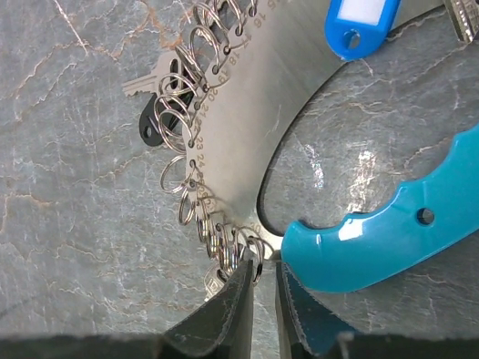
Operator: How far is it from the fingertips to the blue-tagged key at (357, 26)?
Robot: Approximately 9.6 cm.
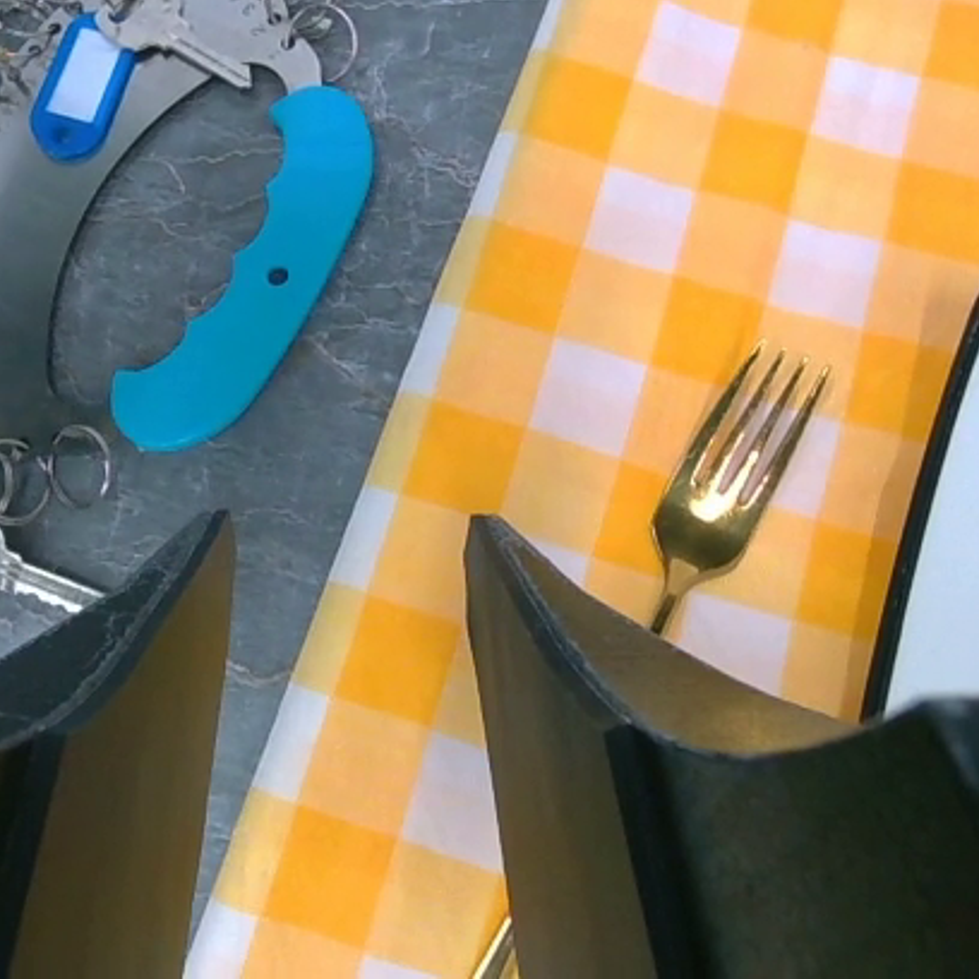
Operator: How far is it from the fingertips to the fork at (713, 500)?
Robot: Approximately 12.3 cm.
